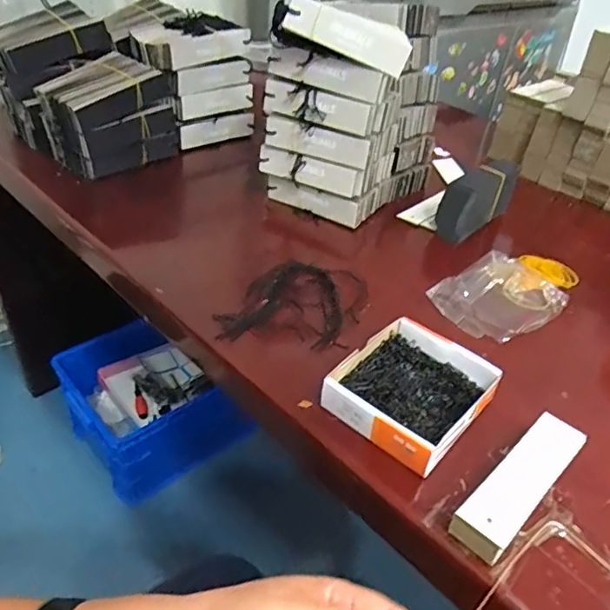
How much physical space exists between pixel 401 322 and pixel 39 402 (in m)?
1.127

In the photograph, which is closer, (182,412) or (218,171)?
(218,171)

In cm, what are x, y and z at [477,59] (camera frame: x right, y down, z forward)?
(42.2, -60.0, 131.5)

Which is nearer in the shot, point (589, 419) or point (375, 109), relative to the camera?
point (589, 419)

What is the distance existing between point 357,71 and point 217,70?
274mm

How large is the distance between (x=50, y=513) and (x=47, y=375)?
1.036ft

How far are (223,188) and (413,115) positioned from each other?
1.092ft

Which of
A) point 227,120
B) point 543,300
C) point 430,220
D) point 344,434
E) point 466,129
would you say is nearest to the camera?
point 344,434

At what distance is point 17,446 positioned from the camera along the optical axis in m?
1.228

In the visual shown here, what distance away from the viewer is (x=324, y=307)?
0.532 m

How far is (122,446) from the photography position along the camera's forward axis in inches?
40.68

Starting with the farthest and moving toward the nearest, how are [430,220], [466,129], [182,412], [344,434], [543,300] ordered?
[466,129] > [182,412] > [430,220] > [543,300] > [344,434]

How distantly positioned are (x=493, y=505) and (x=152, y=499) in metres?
0.959

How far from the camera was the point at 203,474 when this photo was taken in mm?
1147

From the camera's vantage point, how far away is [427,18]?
0.638 meters

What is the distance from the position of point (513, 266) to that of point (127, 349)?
2.933 feet

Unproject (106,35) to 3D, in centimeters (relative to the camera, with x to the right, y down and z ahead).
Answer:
(-25.8, -35.1, 69.9)

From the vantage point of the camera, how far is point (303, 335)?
19.50 inches

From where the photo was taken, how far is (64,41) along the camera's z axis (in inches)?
26.78

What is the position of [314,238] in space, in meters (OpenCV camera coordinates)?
(0.011, -0.082, 0.667)

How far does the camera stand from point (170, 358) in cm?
122.5

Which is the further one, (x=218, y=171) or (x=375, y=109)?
(x=218, y=171)

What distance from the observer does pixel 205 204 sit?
870 millimetres
